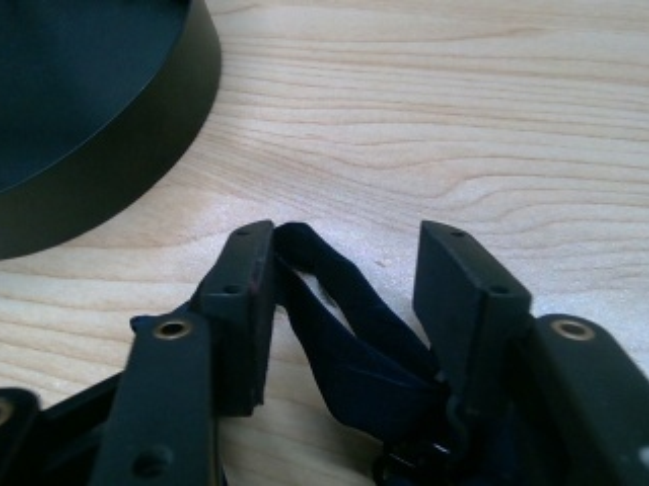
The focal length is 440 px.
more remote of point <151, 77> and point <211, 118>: point <211, 118>
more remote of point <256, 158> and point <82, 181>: point <256, 158>
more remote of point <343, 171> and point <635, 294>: point <343, 171>
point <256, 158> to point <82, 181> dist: 5.4 cm
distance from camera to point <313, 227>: 13.4 cm
